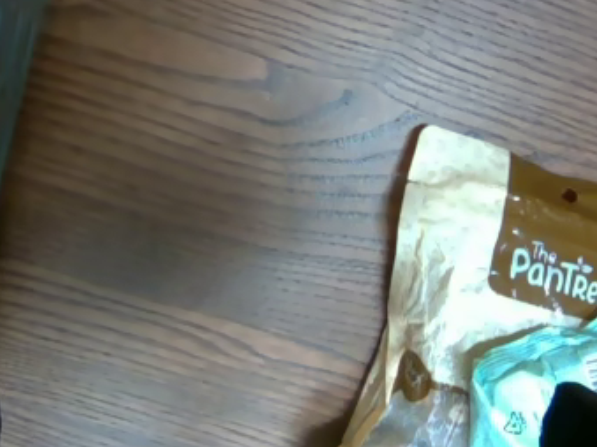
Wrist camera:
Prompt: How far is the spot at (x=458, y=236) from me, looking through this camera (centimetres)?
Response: 25.5

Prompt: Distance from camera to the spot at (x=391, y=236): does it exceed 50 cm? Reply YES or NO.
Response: NO

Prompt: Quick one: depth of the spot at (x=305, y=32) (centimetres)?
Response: 25.1

